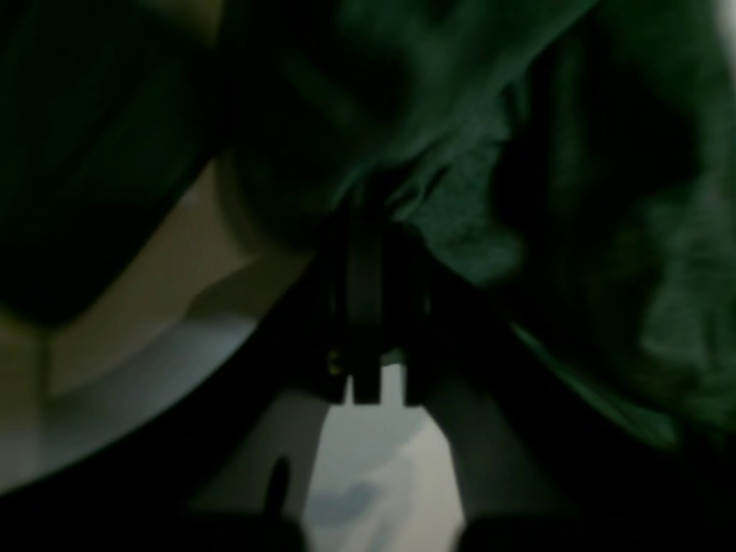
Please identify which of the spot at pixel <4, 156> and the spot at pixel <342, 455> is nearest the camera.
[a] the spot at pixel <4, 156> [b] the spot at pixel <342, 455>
[a] the spot at pixel <4, 156>
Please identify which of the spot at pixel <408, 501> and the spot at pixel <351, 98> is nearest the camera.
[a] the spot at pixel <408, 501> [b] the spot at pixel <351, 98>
[b] the spot at pixel <351, 98>
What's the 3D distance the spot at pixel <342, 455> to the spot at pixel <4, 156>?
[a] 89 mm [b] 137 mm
[b] 137 mm
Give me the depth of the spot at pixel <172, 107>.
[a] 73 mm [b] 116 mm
[b] 116 mm
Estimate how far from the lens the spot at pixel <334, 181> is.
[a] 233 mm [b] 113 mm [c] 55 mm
[b] 113 mm
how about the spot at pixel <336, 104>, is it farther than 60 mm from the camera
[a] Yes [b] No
[a] Yes
